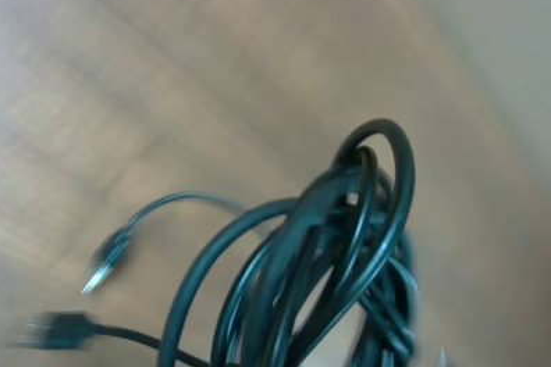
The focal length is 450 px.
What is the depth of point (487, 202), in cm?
46.3
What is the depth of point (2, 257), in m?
0.216
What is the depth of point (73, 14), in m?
0.241
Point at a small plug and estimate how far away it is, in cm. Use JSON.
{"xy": [112, 252], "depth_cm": 24.5}
